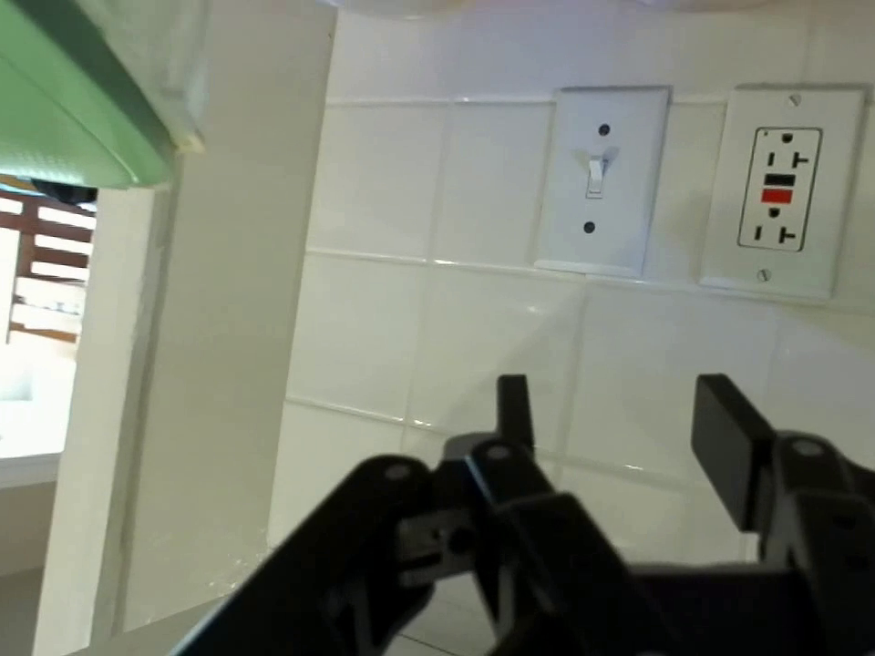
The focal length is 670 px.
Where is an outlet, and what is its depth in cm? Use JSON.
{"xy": [780, 191], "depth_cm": 36.6}
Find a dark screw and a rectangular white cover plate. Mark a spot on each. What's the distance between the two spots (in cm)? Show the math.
Dark screw: pixel (603, 130), depth ≈ 40.9 cm
Rectangular white cover plate: pixel (622, 188), depth ≈ 40.2 cm
Difference in the image plane ≈ 3.8 cm
Depth difference = 40.9 - 40.2 = 0.7 cm
Straight-line distance = √(difference in the image plane² + depth difference²) = √(3.8² + 0.7²) = 3.9 cm
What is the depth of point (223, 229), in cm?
54.1
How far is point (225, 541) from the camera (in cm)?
52.6
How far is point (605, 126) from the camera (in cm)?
40.9
